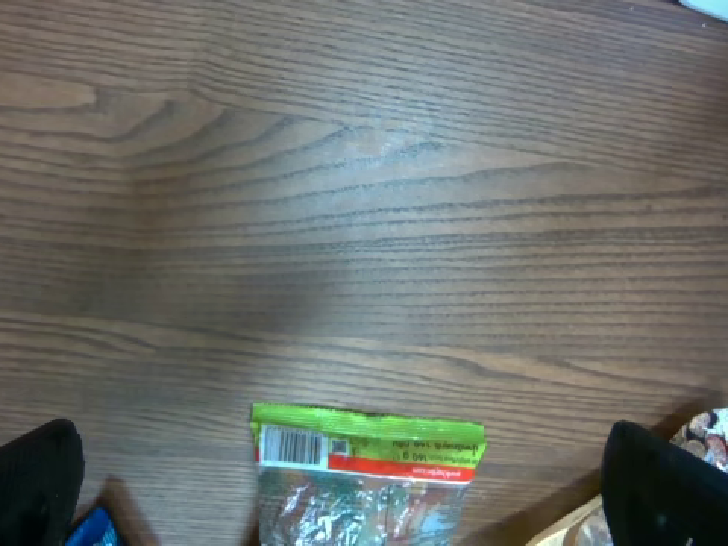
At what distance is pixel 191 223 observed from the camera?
0.26 metres

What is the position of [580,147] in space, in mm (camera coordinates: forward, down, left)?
(297, -74, -126)

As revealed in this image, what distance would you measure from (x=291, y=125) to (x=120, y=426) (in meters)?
0.20

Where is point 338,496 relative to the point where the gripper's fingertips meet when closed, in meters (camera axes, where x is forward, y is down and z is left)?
(0.172, 0.088, 0.007)

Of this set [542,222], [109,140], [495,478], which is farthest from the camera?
[495,478]

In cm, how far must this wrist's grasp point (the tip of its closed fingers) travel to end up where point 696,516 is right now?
5.8

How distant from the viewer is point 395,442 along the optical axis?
29.2cm

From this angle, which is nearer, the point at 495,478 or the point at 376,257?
the point at 376,257

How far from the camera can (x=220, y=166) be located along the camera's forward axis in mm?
261

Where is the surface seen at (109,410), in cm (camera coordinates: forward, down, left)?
(27.1, 7.8, 14.5)

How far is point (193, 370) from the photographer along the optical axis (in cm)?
27.6

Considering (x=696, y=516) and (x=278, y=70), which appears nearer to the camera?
(x=696, y=516)

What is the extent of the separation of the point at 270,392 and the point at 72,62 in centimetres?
20.5

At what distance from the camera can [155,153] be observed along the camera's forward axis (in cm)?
25.4

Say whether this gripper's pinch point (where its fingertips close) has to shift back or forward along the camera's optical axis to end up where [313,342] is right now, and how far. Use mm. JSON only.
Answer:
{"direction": "forward", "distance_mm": 191}

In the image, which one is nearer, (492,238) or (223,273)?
(223,273)

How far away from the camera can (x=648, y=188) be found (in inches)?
12.17

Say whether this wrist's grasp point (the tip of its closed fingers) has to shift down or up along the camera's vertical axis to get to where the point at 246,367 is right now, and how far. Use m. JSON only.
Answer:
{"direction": "down", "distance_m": 0.021}

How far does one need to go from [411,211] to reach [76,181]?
0.18 m

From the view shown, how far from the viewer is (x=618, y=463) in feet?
0.28

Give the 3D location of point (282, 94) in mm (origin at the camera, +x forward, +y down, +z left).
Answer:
(261, -95, 44)

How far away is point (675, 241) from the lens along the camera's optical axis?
31.8 cm

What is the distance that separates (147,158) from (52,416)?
15.5cm

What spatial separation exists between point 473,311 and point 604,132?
0.13 meters

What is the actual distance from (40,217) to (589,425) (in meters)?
0.35

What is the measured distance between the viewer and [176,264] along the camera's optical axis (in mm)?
265

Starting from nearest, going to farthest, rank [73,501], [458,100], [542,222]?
[73,501] → [458,100] → [542,222]
